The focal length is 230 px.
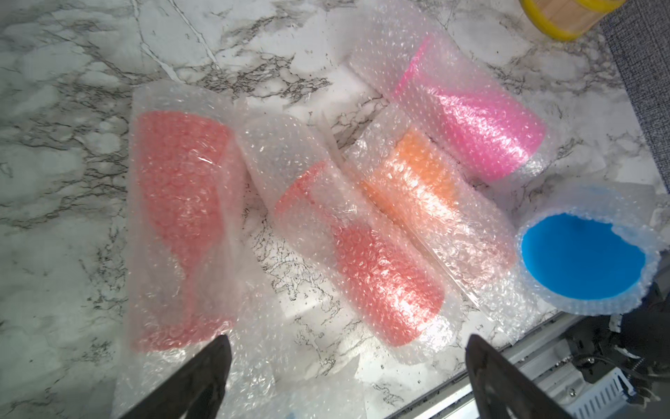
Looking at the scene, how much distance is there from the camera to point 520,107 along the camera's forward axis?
0.26 metres

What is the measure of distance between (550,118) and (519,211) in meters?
0.16

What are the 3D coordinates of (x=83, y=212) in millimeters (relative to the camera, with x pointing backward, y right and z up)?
(-229, -254, 1)

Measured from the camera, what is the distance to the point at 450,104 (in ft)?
0.87

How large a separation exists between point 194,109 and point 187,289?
134 millimetres

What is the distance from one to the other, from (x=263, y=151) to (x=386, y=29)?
0.19 meters

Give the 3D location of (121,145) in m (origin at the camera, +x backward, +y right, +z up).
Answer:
(-0.243, -0.230, 0.066)

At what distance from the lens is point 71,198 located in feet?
0.75

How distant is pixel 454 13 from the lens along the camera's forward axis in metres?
0.36

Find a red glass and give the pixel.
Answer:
[178,217]

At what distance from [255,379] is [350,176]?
0.19 meters

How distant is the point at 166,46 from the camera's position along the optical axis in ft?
0.87

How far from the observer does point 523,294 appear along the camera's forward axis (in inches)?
9.61

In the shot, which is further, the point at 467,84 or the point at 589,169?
the point at 589,169

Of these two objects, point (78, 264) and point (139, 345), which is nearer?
point (139, 345)

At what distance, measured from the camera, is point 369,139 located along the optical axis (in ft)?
0.72

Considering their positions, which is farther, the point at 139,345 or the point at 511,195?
the point at 511,195

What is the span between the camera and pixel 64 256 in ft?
0.73
